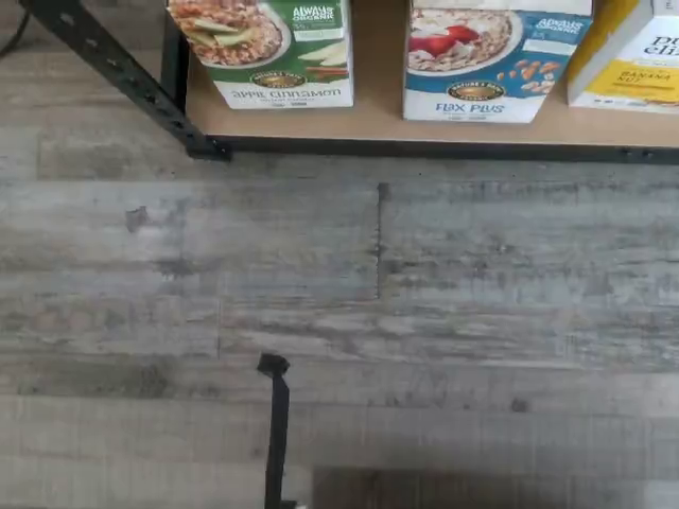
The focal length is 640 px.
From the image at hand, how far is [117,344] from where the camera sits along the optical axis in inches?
28.68

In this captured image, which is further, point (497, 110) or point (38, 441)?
point (38, 441)

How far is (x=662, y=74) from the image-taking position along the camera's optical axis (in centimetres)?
53.3

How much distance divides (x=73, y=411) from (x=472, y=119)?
1.768 feet

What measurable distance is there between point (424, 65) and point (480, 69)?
0.045m

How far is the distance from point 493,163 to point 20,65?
1.862 ft

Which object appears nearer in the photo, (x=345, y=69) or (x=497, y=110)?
(x=345, y=69)

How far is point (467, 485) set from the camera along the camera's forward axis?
0.690 meters

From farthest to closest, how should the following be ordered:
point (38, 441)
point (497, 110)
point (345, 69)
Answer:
point (38, 441) > point (497, 110) > point (345, 69)

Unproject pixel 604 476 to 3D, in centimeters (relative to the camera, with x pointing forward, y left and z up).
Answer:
(68.1, -27.0, -22.2)

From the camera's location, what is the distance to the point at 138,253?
28.88 inches

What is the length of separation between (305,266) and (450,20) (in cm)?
33.9

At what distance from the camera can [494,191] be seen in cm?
71.1

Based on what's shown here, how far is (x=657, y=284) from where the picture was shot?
692 mm

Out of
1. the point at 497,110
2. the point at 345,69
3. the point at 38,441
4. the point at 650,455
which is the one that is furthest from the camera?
the point at 38,441

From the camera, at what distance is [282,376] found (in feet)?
2.337

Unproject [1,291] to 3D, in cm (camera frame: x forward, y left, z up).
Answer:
(74.3, 40.0, -2.9)

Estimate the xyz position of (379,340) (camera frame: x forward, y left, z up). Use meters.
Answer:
(0.706, -0.034, -0.083)

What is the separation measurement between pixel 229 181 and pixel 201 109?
100 millimetres

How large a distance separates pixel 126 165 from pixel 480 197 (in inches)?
15.98

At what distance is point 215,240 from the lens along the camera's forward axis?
728mm

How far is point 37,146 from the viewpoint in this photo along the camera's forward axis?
75.4 centimetres

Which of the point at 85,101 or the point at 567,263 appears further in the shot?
the point at 85,101
